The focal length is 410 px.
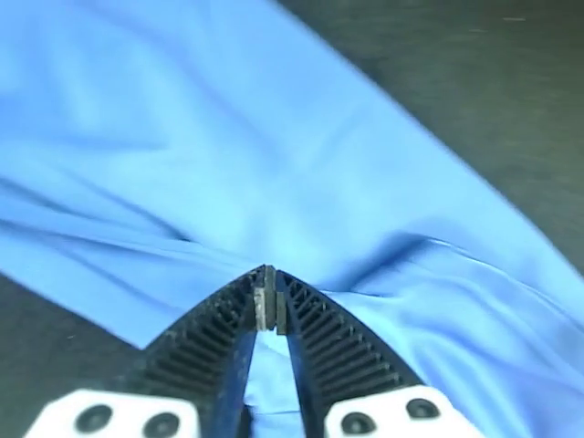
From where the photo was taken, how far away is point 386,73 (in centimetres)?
16.9

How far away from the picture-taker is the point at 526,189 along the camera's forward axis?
0.181 m

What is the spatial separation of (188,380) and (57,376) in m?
0.160

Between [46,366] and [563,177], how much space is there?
25.5 centimetres

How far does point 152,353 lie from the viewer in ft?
0.298

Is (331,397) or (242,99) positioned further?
(242,99)

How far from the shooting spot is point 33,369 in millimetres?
204

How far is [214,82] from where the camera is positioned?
0.168m

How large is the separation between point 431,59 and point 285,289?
0.113m

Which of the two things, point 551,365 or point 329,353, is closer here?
point 329,353

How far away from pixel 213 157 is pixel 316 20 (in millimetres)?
68

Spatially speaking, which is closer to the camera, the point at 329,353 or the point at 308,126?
the point at 329,353

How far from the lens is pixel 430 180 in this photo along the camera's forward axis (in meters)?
0.179

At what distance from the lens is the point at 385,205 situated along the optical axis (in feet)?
0.595

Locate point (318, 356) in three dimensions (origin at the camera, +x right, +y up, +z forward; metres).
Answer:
(0.007, -0.032, 0.093)

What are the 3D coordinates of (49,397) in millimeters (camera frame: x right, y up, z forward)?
(-119, -92, 208)

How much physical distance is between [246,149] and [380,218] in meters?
0.066

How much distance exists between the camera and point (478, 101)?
17.2 centimetres

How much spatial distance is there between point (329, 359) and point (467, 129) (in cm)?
12.6

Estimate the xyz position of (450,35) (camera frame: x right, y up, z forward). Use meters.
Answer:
(0.065, 0.071, 0.165)

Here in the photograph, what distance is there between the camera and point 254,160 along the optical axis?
0.177m
